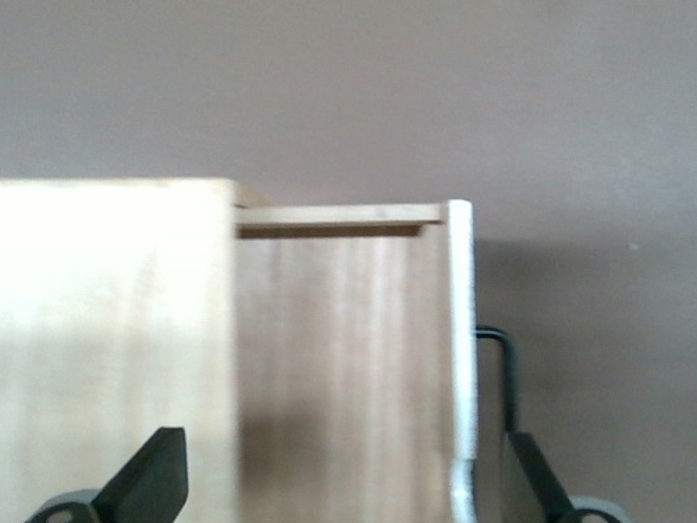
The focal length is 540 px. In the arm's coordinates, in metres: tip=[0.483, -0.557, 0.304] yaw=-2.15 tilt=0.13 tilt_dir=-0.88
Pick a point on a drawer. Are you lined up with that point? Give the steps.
Drawer: pixel (348, 391)
Going straight down, the gripper lands at: (354, 366)
Gap right in the image ≈ -0.004 m
Gap up in the image ≈ -0.017 m
Image right, in the arm's axes = (cos(yaw), sin(yaw)) = (cos(-2.15), sin(-2.15)) = (-0.547, -0.837)
Image up, in the arm's axes = (-sin(yaw), cos(yaw)) = (0.837, -0.547)
Move = gap right × image right + gap up × image up = -0.004 × (-0.547, -0.837) + (-0.017) × (0.837, -0.547) = (-0.012, 0.013) m
Goal = tip + move = (0.483, -0.557) + (-0.012, 0.013) = (0.471, -0.544) m
Distance to move = √((-0.012)² + 0.013²) = 0.018 m
Lined up (within 0.02 m)? 0.018 < 0.02, so yes
